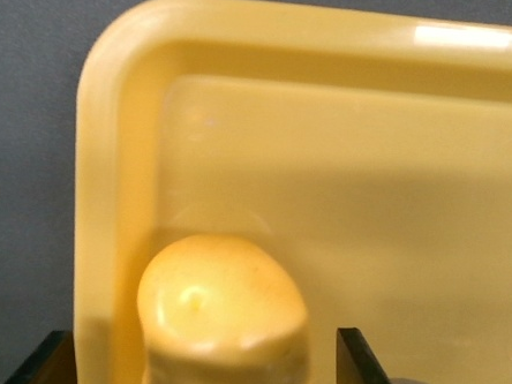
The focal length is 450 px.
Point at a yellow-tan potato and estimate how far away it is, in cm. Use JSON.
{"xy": [221, 334], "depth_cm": 14.7}
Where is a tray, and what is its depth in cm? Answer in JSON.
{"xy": [393, 195], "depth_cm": 19.0}
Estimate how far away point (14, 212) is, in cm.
18.8
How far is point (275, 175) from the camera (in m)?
0.186
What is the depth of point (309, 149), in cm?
18.5
